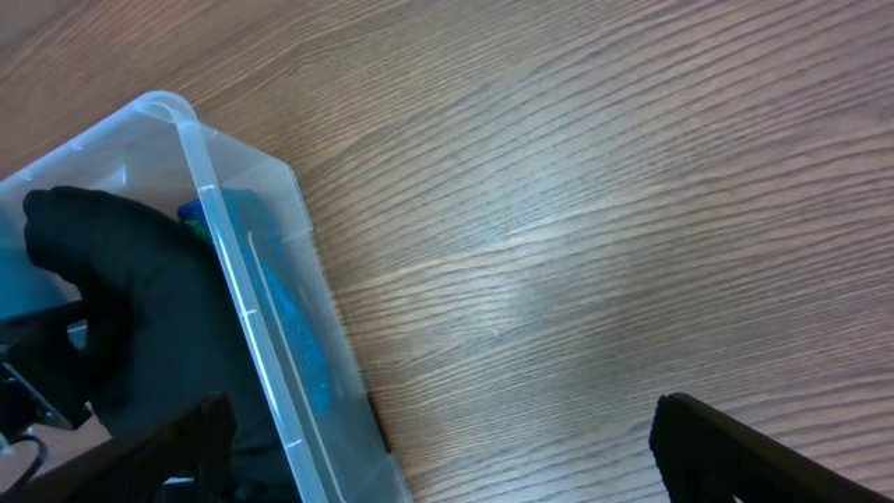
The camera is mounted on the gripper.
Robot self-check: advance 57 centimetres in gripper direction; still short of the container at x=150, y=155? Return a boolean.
false
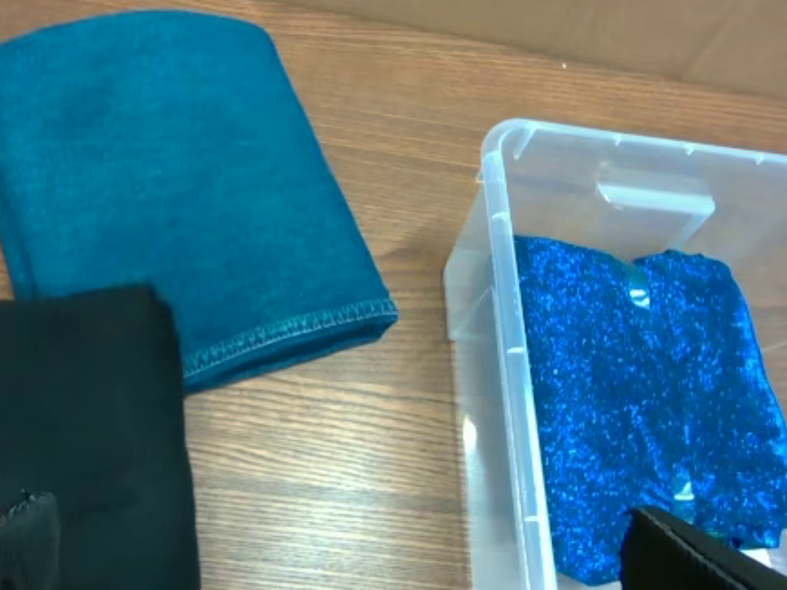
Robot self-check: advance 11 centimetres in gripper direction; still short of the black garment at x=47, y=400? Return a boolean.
true
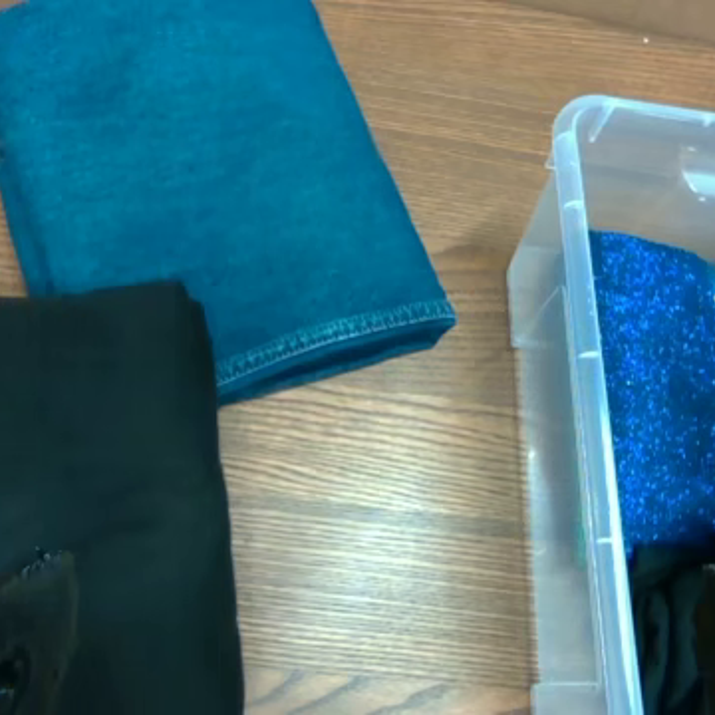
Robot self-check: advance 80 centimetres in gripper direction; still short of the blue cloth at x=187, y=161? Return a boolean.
false
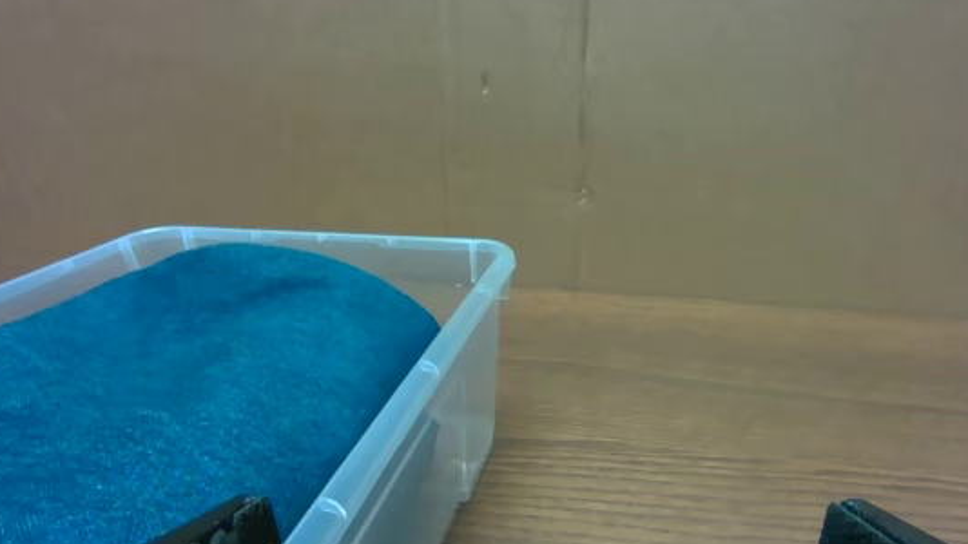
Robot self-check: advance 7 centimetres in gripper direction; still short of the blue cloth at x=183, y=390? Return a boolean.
true
